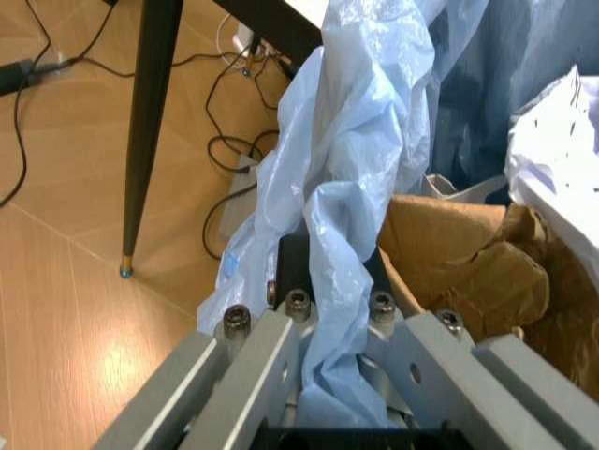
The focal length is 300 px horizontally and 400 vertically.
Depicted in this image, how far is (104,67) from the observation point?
3.316 feet

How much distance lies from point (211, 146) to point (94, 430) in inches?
27.12

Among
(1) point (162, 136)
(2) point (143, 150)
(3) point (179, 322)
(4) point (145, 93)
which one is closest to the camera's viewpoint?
(4) point (145, 93)

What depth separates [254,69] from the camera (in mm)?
1265

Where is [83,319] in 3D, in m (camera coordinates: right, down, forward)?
(-0.533, 0.169, 0.744)

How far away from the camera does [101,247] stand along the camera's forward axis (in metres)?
0.816

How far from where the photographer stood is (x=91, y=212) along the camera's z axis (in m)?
0.836

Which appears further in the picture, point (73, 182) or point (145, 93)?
point (73, 182)

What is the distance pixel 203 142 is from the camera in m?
1.048

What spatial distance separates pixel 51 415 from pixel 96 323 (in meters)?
0.163

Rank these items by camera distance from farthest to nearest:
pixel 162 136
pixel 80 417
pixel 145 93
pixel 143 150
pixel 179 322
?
pixel 162 136, pixel 179 322, pixel 80 417, pixel 143 150, pixel 145 93

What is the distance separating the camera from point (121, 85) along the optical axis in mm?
1011

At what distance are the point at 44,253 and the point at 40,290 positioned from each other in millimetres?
73

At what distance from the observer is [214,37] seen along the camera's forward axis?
1.245 meters

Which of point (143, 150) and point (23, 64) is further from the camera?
point (23, 64)

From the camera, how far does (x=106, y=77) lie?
1001mm

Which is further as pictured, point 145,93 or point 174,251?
point 174,251

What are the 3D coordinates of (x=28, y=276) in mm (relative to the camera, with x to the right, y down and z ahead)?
(-661, 88, 733)

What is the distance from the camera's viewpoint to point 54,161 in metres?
0.849

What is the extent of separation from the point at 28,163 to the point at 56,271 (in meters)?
0.259

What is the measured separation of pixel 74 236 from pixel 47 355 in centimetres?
23.0

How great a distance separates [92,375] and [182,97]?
0.722 meters

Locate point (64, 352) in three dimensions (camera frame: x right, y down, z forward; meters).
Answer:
(-0.554, 0.219, 0.707)
